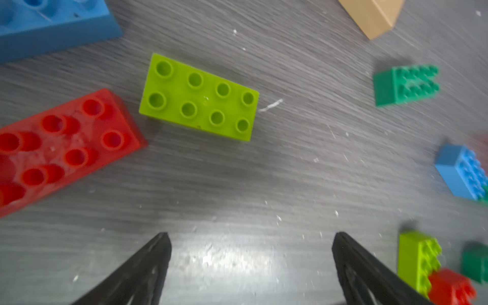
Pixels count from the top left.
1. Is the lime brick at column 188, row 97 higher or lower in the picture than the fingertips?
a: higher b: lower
a
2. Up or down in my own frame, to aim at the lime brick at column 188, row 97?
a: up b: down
a
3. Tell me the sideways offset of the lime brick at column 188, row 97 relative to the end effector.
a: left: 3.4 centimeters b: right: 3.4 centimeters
a
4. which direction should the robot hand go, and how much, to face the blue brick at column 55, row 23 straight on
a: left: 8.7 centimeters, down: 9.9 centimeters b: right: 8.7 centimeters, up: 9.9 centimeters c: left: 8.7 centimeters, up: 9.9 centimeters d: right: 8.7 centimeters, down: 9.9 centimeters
c
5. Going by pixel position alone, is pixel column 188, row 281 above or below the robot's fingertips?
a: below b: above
a
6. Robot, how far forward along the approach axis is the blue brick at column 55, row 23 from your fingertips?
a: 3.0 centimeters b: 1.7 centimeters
a
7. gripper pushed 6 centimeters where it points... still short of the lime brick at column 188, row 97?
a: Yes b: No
b
